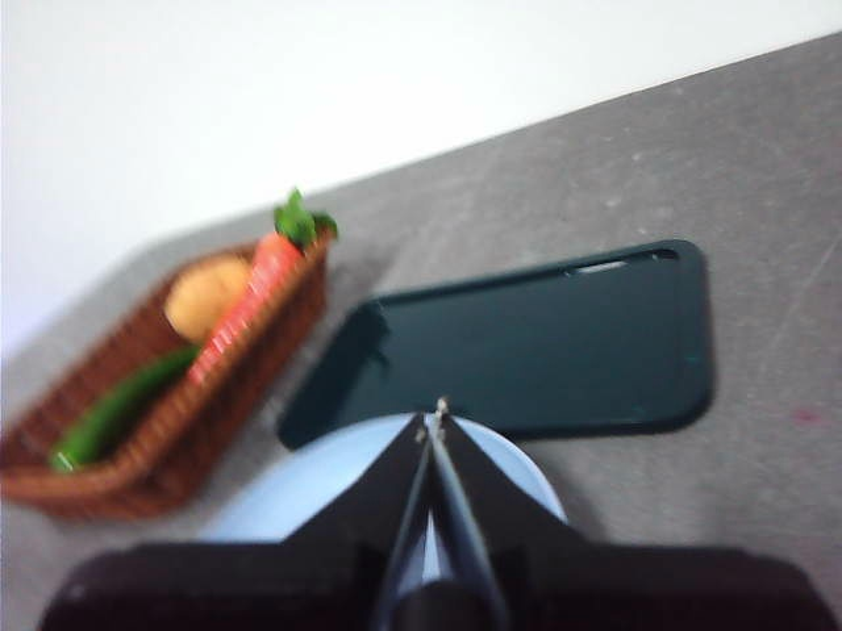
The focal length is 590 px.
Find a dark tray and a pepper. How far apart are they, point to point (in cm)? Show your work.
Dark tray: at (526, 342), depth ~ 36.3 cm
Pepper: at (120, 406), depth ~ 44.3 cm
Difference across the image ~ 29.4 cm
Depth difference = 44.3 - 36.3 = 8.0 cm
Total distance = sqrt(difference across the image**2 + depth difference**2) = sqrt(29.4**2 + 8.0**2) = 30.5 cm
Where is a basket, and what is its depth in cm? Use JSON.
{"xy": [146, 488], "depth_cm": 33.5}
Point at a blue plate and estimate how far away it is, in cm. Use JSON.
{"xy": [304, 493], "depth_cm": 32.5}
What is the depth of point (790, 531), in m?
0.215
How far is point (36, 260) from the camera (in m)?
1.104
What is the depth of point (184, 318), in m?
0.514
